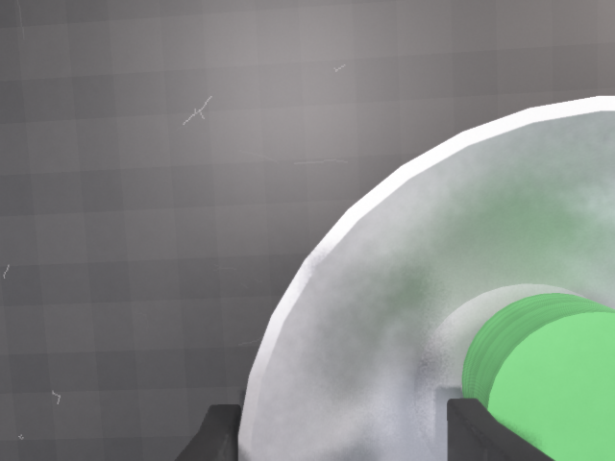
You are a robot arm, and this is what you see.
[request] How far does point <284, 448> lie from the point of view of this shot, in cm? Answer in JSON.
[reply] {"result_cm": 11.8}
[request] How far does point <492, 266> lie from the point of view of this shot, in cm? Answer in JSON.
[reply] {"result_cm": 14.1}
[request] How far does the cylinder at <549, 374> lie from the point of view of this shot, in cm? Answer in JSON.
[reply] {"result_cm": 12.0}
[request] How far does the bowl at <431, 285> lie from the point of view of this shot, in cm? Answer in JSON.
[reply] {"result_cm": 14.1}
